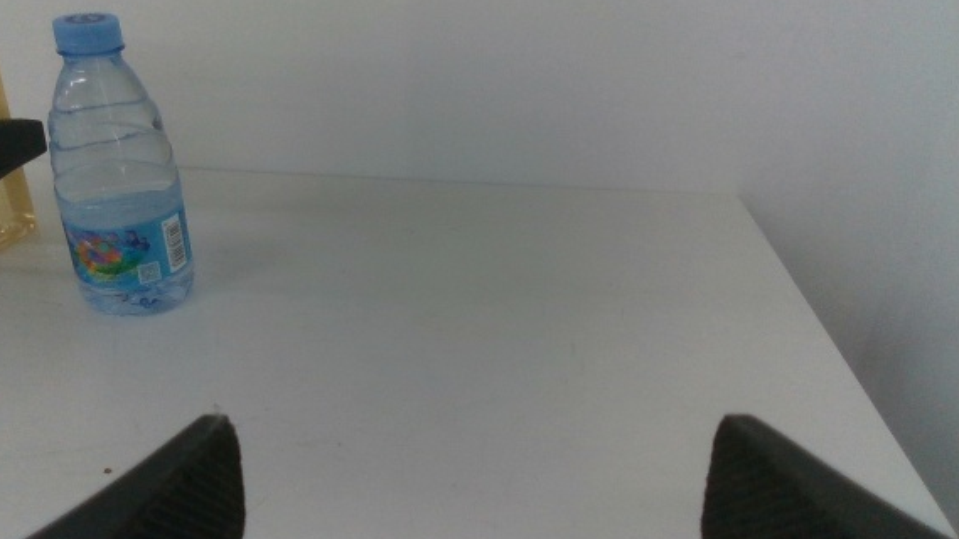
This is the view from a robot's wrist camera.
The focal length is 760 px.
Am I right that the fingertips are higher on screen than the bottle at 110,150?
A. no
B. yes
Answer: A. no
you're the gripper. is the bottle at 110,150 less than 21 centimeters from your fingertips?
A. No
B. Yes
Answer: A. No
